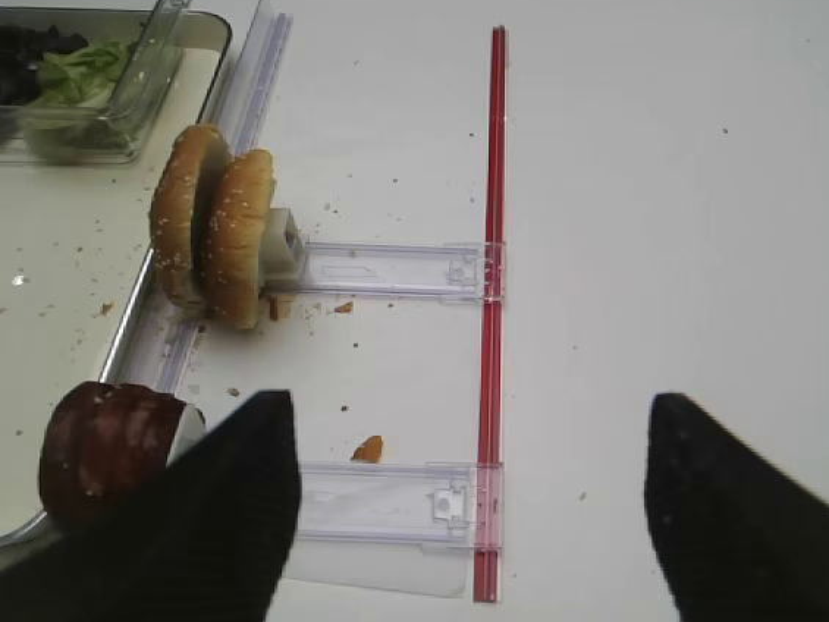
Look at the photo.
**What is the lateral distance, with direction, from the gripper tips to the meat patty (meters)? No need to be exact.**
Left 0.14 m.

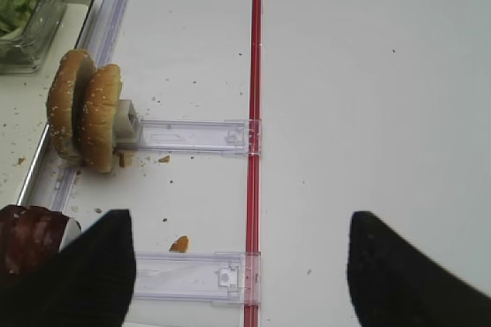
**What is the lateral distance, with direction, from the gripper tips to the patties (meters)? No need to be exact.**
Left 0.14 m.

